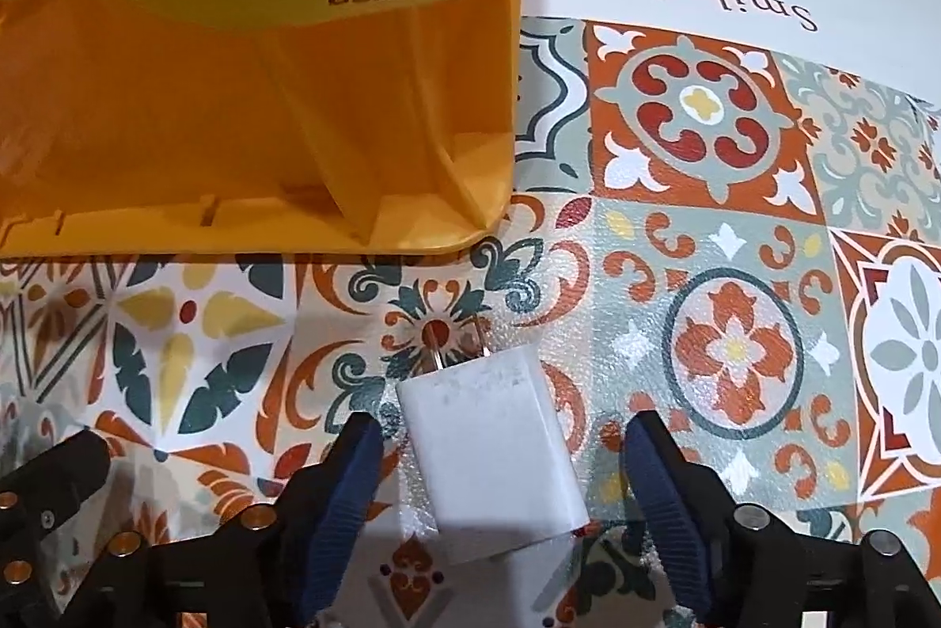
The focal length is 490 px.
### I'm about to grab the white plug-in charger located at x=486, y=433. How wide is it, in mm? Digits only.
35

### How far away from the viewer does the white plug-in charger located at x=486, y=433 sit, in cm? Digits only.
11.0

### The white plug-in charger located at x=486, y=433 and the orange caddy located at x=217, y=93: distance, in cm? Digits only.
10.2

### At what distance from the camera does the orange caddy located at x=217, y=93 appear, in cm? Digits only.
9.2

